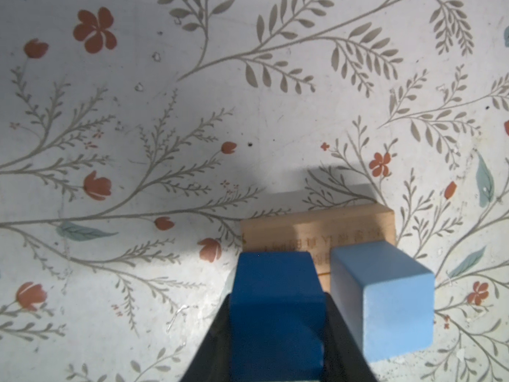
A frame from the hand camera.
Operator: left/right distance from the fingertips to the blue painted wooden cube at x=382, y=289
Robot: I'd say 0.039 m right.
